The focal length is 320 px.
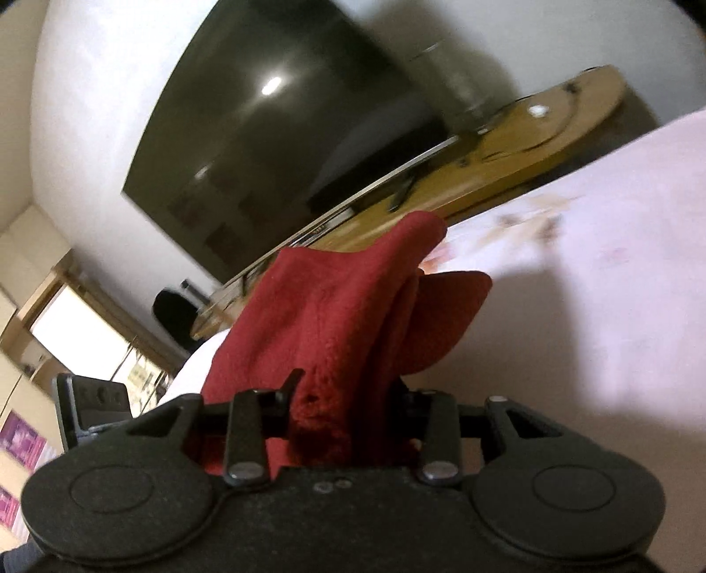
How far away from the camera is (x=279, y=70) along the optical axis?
2.229 ft

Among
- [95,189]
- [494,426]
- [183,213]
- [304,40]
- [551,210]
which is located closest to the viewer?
[494,426]

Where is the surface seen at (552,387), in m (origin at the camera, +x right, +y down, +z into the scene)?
(0.129, 0.055, 0.168)

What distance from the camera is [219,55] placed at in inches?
25.99

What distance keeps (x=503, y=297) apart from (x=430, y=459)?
0.731 ft

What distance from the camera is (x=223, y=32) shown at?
1.983 feet

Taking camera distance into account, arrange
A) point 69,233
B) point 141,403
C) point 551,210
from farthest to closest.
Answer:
point 141,403 > point 69,233 > point 551,210

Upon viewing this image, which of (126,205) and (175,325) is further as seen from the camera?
(175,325)

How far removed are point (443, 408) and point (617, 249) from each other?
0.223 m

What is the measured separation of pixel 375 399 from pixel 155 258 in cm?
219.7

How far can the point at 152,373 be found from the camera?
8.992 feet

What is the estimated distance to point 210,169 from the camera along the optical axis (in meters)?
0.967

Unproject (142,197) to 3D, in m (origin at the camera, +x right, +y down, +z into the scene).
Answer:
(-0.840, -0.428, 1.144)

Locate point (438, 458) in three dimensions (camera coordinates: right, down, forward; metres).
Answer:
(0.020, 0.033, 0.060)

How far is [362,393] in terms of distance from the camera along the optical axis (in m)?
0.107

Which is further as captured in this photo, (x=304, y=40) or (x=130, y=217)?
(x=130, y=217)

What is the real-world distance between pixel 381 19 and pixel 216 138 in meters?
0.631

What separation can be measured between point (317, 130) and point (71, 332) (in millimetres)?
3174

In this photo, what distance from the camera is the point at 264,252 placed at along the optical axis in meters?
1.197

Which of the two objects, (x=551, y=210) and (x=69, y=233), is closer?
(x=551, y=210)

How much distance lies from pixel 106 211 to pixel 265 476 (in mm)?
2380

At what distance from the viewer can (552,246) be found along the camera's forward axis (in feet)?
0.794

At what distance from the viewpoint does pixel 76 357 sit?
7.986 ft
